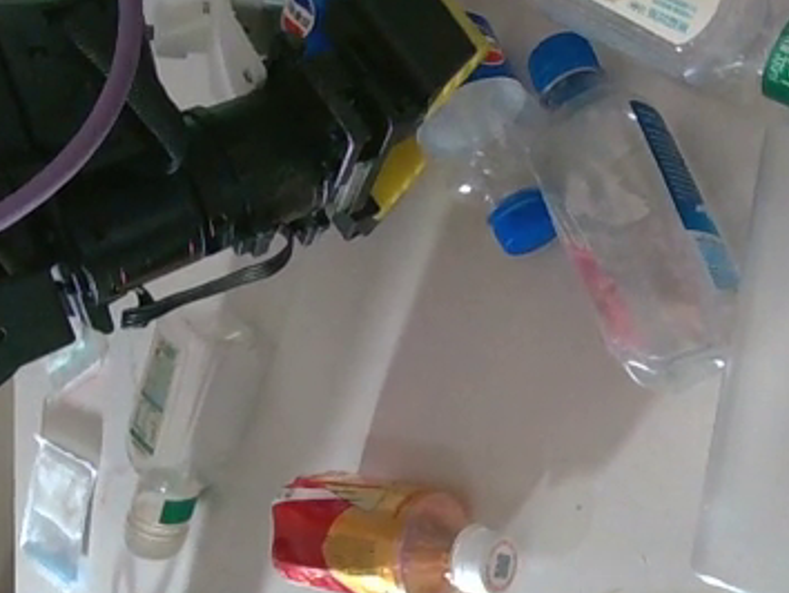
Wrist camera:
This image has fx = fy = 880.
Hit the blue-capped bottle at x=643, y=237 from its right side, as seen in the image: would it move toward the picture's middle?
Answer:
yes
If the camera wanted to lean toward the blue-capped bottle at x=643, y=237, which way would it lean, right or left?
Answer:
right
